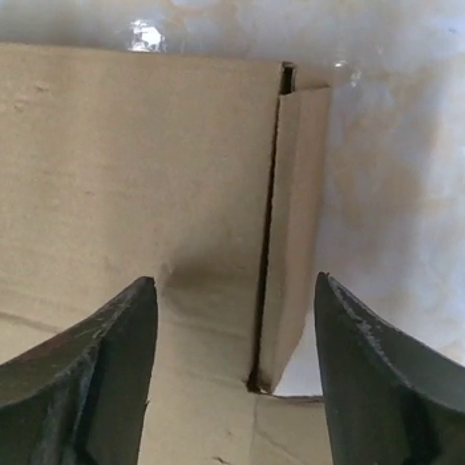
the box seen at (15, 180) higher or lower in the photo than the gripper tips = higher
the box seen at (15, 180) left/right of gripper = left
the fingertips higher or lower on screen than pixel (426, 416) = higher
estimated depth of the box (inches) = 6.6
